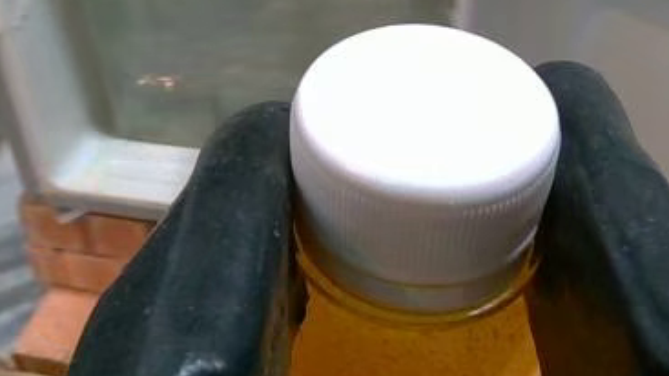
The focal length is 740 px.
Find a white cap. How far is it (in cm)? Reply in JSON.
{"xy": [423, 128], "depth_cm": 7.3}
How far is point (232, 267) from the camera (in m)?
0.062
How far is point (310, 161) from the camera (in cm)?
7.3
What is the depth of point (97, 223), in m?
0.792
